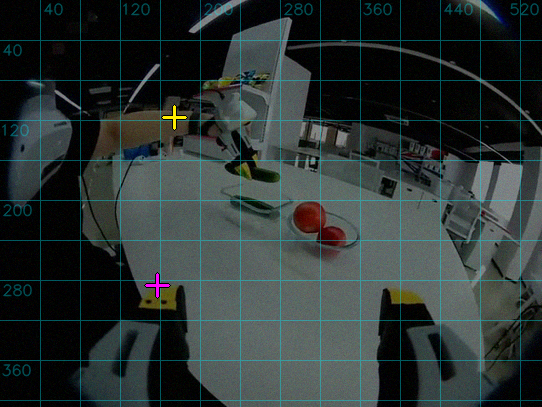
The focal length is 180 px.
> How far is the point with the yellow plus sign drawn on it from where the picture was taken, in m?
0.310 m
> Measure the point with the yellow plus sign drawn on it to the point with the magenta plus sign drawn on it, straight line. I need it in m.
0.341 m
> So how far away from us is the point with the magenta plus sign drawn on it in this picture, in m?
0.226 m
